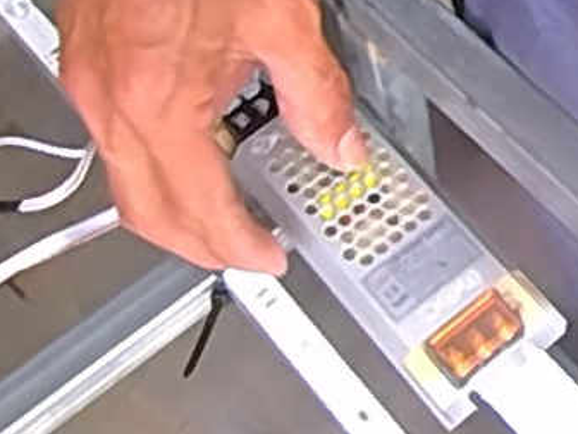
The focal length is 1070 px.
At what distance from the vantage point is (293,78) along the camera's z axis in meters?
0.34

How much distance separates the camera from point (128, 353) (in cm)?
40.7

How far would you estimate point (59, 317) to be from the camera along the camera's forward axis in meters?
0.54

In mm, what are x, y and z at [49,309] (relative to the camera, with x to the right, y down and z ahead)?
(-112, 43, 542)

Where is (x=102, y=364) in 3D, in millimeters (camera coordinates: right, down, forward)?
(-65, 52, 403)

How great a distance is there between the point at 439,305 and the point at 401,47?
0.09m

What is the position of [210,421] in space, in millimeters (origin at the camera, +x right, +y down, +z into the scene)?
(-34, 92, 508)

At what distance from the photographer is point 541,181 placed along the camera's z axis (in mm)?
306

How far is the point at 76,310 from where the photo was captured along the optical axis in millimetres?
546

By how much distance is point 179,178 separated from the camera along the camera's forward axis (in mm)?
333

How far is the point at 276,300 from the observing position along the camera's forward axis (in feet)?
1.31

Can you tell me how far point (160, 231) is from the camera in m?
0.36

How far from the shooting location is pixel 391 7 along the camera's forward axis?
341 millimetres
